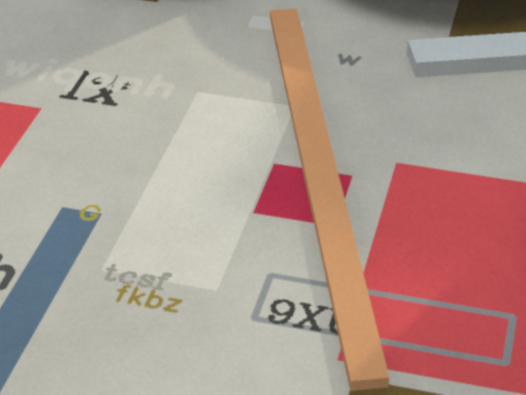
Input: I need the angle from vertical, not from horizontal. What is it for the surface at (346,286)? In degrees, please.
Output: ~90 deg
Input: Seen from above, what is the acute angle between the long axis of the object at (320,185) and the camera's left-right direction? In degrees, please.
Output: ~84 deg
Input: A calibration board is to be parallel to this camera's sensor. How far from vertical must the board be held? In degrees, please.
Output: ~40 deg
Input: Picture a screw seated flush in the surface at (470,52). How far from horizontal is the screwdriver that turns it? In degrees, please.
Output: ~90 deg
